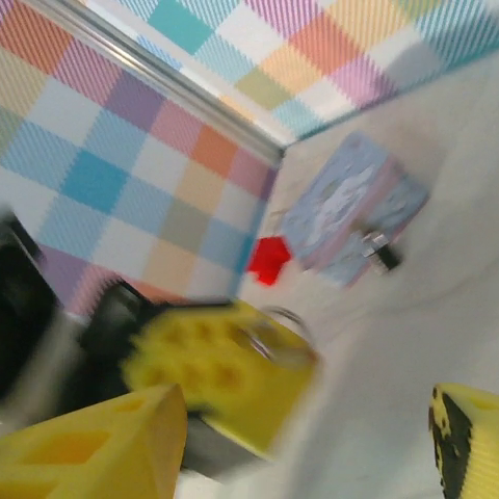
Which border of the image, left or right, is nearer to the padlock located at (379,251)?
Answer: right
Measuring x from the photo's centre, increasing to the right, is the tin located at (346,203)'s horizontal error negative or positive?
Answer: positive
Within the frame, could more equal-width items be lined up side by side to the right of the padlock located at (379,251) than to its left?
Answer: no
